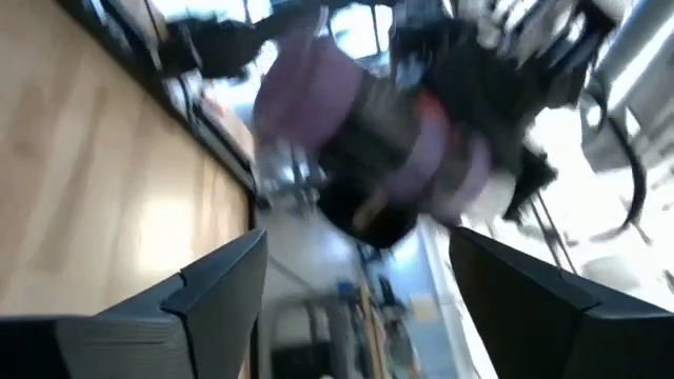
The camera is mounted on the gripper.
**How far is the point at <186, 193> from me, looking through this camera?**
Approx. 55.4 cm

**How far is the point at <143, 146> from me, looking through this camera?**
Approx. 47.0 cm

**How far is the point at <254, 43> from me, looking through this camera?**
Approx. 46.4 cm

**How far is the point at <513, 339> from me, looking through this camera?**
Approx. 7.8 cm

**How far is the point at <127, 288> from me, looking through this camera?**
Approx. 38.8 cm

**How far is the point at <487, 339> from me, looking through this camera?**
Approx. 8.9 cm

